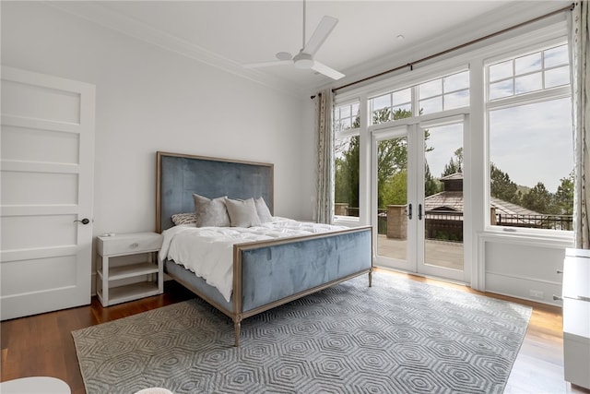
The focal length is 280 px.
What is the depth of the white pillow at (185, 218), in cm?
360.2
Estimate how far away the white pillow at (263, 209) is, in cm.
408.2
